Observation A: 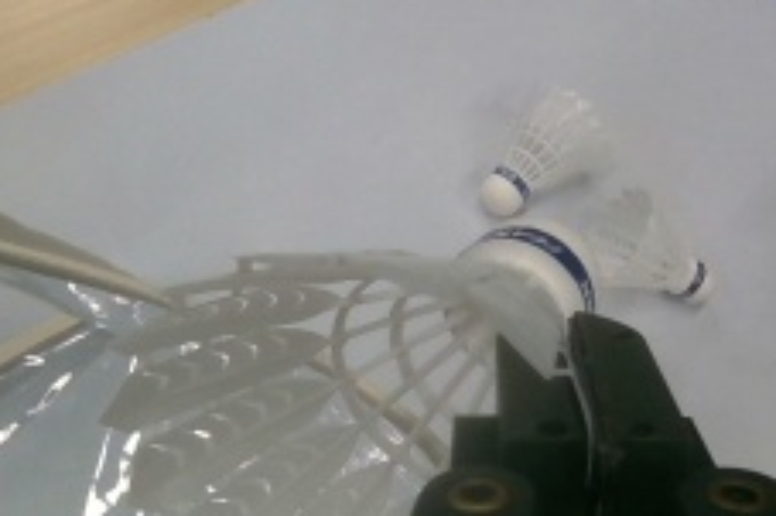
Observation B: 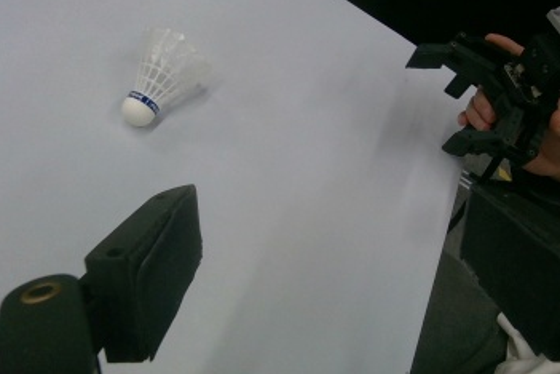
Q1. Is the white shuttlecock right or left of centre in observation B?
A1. left

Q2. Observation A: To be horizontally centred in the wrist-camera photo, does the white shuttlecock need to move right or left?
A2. left

